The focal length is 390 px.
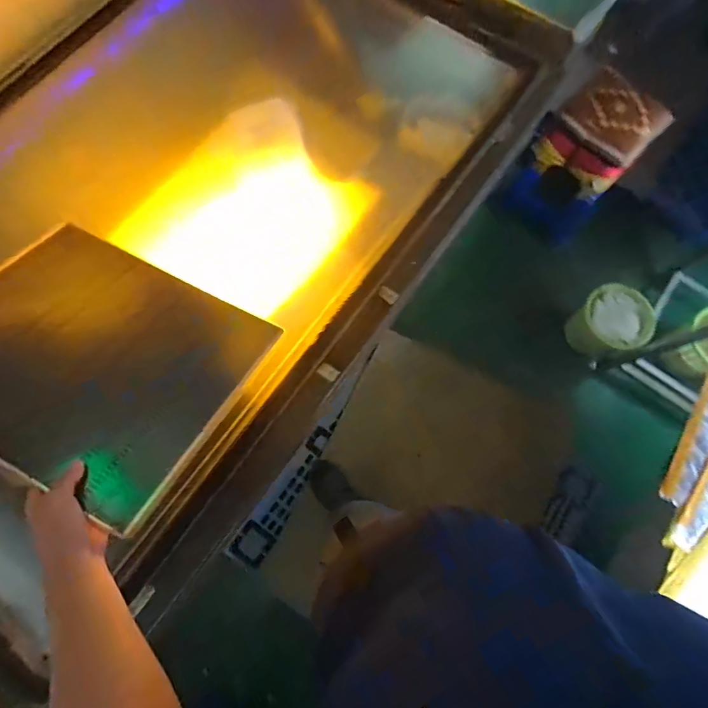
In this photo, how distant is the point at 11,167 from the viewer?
830 millimetres

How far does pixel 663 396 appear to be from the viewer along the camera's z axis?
1.541m

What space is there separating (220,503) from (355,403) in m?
0.591

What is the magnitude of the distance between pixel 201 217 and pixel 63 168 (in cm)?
30.2

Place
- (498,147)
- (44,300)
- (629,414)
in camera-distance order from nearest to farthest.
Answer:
(44,300) → (498,147) → (629,414)

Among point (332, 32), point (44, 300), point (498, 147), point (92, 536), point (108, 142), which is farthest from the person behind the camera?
point (332, 32)

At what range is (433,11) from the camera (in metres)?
0.949

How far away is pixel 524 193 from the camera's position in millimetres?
1771

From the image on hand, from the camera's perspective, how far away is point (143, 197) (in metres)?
0.974

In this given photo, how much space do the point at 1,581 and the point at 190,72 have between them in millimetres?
1106

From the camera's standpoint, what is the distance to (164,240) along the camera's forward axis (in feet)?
3.334

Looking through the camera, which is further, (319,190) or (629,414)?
(629,414)

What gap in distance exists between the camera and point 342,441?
1.501m

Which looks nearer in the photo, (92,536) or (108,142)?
(92,536)

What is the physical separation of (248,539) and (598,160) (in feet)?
6.114

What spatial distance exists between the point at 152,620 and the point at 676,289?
2.097m

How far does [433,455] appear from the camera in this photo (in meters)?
1.471

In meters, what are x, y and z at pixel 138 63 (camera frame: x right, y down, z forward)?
(-0.519, -0.698, 0.938)

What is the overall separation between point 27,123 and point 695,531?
1.681 meters

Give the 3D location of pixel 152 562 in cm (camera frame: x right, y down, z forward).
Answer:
(-30.1, 31.2, 58.2)

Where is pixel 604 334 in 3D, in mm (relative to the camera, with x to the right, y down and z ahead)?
(1007, -78, 1566)

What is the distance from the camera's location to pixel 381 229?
910 millimetres

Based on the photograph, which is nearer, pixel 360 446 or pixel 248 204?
pixel 248 204
